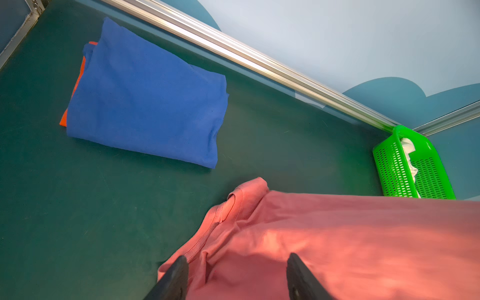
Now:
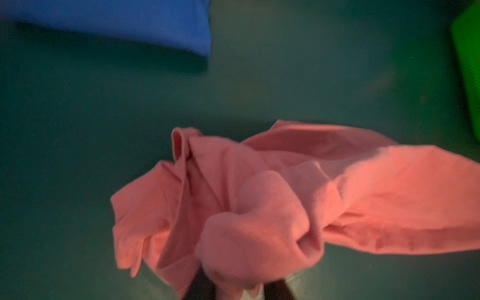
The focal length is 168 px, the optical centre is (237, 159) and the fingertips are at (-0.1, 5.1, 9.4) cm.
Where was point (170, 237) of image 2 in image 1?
out of view
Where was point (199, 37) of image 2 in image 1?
[210, 158]
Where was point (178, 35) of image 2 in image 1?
[196, 157]
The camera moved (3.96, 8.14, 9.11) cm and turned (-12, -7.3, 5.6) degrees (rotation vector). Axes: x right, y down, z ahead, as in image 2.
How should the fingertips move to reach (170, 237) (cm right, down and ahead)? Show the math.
Match in image 1: out of view, so can't triangulate
Depth by eye ≈ 15.9 cm
Right of the camera ≈ -6.4 cm
Down from the camera ≈ 6.9 cm
From the fingertips = (right, down, depth) − fingertips = (-6.4, 6.9, 15.9) − (-0.1, 5.1, 9.4) = (-6.3, 1.8, 6.5) cm
Between the fingers? no
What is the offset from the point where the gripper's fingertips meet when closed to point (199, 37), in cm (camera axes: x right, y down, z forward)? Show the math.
Match in image 1: (210, 158)
Lens distortion: small, but non-square pixels can throw off triangulation
Depth by eye ≈ 22.4 cm
Right of the camera ≈ -5.1 cm
Down from the camera ≈ -15.2 cm
From the fingertips = (right, down, depth) − fingertips = (-5.1, -15.2, 22.4) − (-0.1, 5.1, 9.4) = (-5.0, -20.3, 13.0) cm
Between the fingers? no
